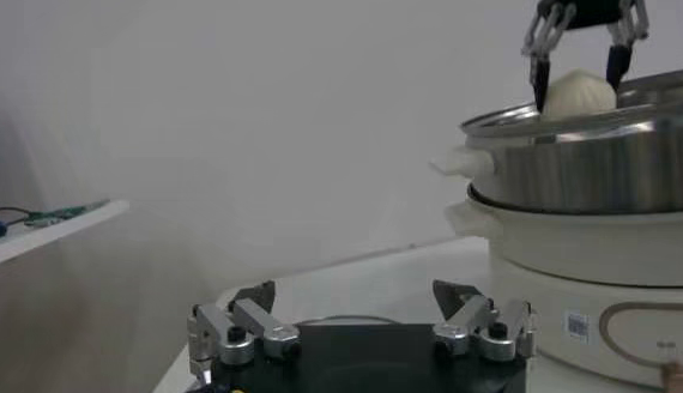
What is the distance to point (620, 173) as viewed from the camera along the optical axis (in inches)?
10.48

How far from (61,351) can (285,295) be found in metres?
0.525

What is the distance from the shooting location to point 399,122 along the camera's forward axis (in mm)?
680

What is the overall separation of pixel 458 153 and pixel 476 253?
12.35 inches

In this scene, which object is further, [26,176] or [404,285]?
[26,176]

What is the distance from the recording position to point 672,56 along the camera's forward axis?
0.641 m

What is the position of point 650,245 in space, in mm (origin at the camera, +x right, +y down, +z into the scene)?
(211, 33, 270)

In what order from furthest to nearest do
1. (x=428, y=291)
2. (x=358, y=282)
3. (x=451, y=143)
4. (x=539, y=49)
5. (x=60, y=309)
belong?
(x=60, y=309)
(x=451, y=143)
(x=358, y=282)
(x=428, y=291)
(x=539, y=49)

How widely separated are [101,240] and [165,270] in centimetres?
13.5

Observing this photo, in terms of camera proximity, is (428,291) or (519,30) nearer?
(428,291)

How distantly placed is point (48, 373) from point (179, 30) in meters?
0.737

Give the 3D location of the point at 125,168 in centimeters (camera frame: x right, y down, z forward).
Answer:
(-39.6, -5.2, 70.9)

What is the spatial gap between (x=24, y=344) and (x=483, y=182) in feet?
3.068

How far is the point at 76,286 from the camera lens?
0.756m

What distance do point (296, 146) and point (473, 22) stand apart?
35.9 centimetres

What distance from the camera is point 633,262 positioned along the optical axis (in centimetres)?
28.0

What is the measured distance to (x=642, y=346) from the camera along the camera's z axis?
288 mm

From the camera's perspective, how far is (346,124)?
68.3cm

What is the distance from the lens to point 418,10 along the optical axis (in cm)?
64.3

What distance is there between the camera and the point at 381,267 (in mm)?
666

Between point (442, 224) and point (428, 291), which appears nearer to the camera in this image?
point (428, 291)

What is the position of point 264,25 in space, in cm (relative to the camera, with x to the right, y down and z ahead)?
(-13.0, -28.6, 65.5)

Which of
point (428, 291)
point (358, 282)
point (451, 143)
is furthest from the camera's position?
point (451, 143)
